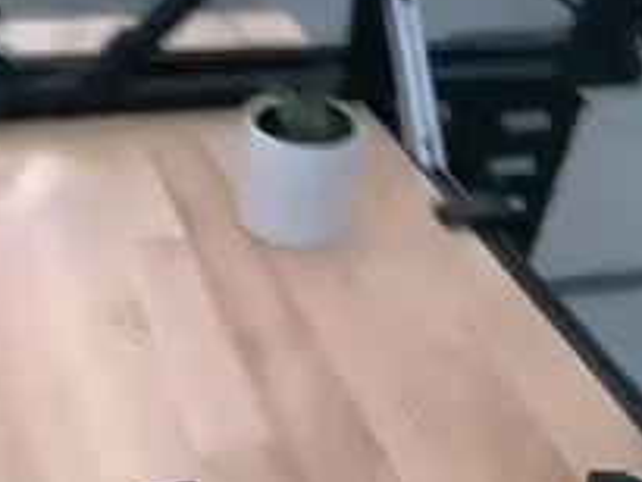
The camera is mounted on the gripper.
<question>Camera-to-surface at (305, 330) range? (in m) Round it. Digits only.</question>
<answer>0.60</answer>
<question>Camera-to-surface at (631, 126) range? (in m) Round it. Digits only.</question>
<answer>2.95</answer>
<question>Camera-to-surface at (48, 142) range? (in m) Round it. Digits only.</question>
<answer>0.74</answer>
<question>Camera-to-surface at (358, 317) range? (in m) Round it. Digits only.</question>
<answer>0.62</answer>
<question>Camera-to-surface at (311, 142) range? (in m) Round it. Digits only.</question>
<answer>0.65</answer>
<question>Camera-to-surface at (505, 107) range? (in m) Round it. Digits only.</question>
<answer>0.92</answer>
